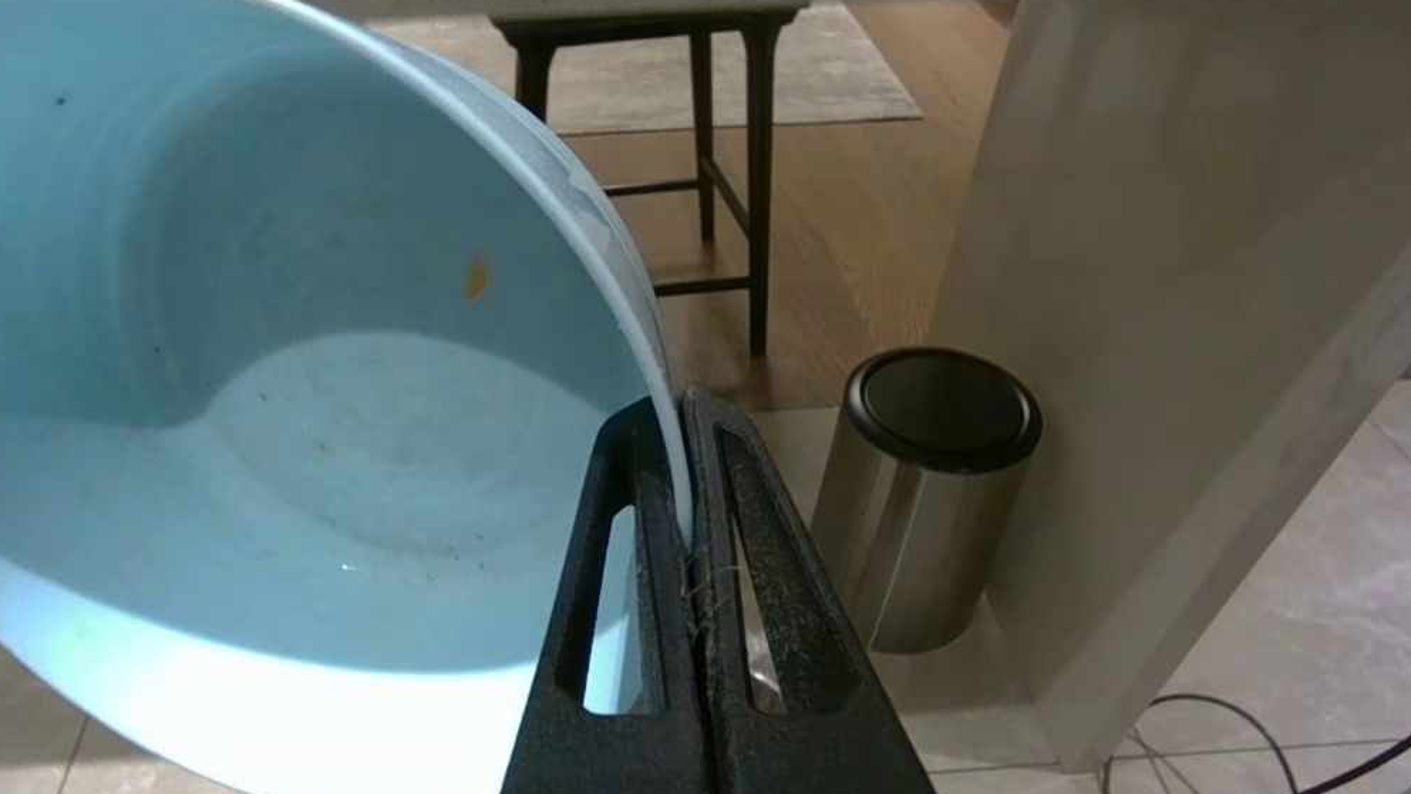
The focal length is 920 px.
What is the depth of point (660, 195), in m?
1.995
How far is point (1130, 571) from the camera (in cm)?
86.5
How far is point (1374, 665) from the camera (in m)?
1.096
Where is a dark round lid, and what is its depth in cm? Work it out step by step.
Location: (942, 410)
Opposite edges: (850, 381), (1037, 439)
Apparent size = √((1037 - 850)² + (439 - 381)²) = 196 px
Real size ≈ 20.2 cm
Depth = focal length · real size / apparent size = 920 · 20.2 / 196 = 94.8 cm
